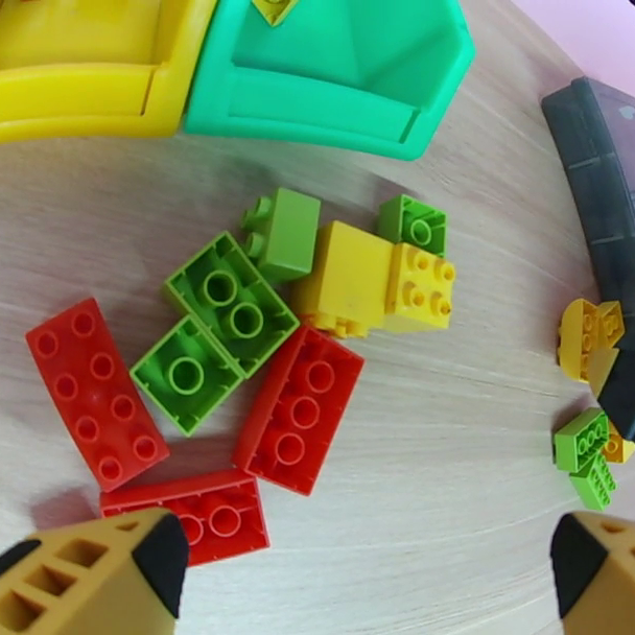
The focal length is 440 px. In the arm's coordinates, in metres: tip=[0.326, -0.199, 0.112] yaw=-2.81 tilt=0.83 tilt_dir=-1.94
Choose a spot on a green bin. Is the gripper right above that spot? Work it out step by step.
Green bin: at (342, 63)
Going straight down, the gripper lands at: (248, 473)
Error right in the picture ≈ 0.047 m
Error up in the picture ≈ 0.213 m
Picture right, in the arm's axes = (cos(yaw), sin(yaw)) = (cos(-2.81), sin(-2.81)) = (-0.946, -0.326)
Picture up, in the arm's axes = (-sin(yaw), cos(yaw)) = (0.326, -0.946)
Move = error right · picture right + error up · picture up = 0.047 · (-0.946, -0.326) + 0.213 · (0.326, -0.946) = (0.025, -0.217) m
New position = tip + move = (0.326, -0.199) + (0.025, -0.217) = (0.351, -0.416) m
Distance to move = √(0.025² + (-0.217)²) = 0.218 m
Lined up (within 0.02 m)? 0.218 ≥ 0.02, so no
